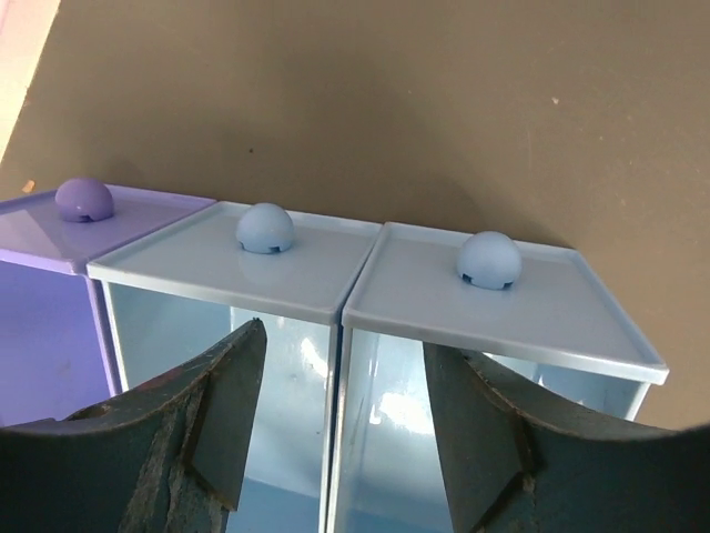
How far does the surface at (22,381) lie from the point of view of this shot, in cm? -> 18.0 cm
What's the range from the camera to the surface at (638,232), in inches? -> 6.0 in
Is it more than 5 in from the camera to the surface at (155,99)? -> yes
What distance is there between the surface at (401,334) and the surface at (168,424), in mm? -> 56 mm
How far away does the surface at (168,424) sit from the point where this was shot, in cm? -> 7.0 cm
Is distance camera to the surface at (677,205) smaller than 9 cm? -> no
